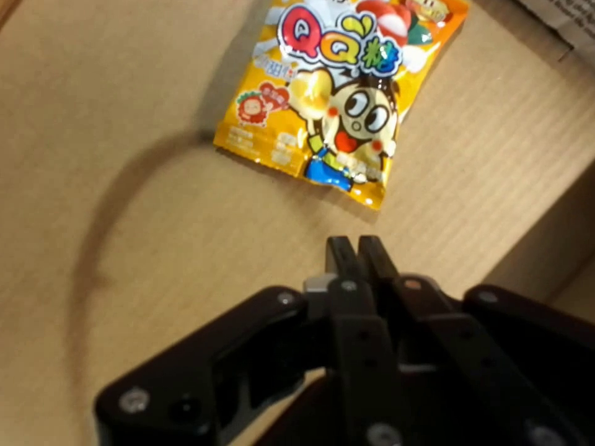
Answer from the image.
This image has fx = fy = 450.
Compute the norm of the vector from the spot at pixel column 143, row 35 to the spot at pixel column 308, row 92. Measure in inches.
=> 3.5
depth of the spot at pixel column 143, row 35
Measure in inches.
=> 8.9
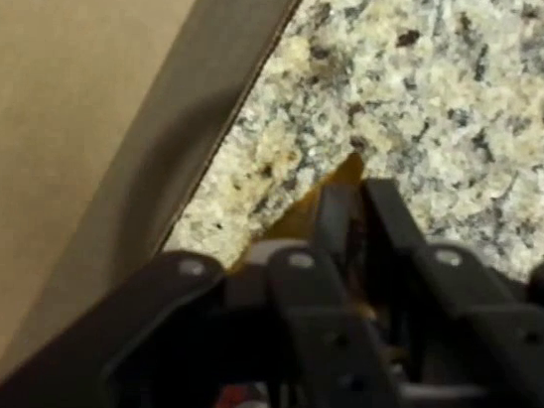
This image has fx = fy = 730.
Compute the norm of the vector from the spot at pixel column 222, row 290 to the spot at pixel column 447, row 175. Measure in inches.
=> 6.6
depth of the spot at pixel column 222, row 290
Measure in inches.
=> 4.7
